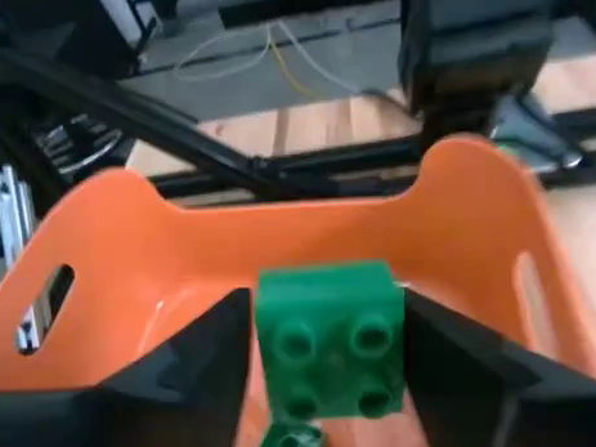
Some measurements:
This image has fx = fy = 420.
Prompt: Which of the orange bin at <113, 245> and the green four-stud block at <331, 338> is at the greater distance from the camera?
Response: orange bin

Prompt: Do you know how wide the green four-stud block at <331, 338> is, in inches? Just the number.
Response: 1.2

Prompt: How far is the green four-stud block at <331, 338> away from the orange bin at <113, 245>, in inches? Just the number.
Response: 9.3

